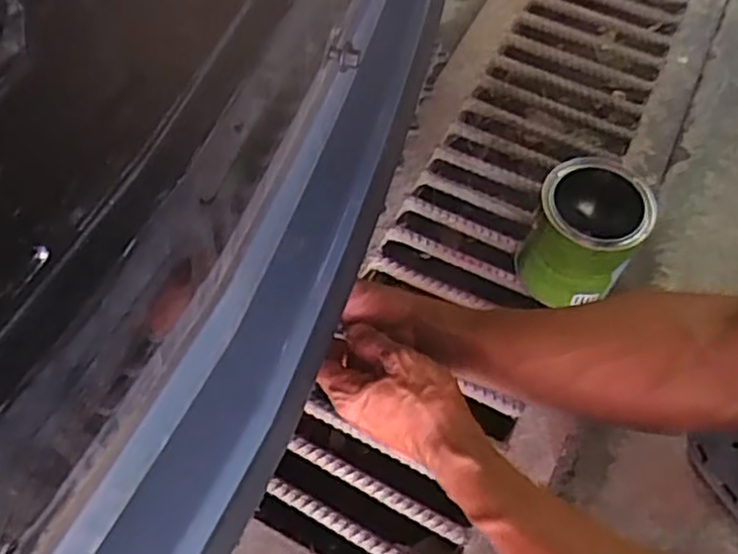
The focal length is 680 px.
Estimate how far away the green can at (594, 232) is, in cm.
70.9
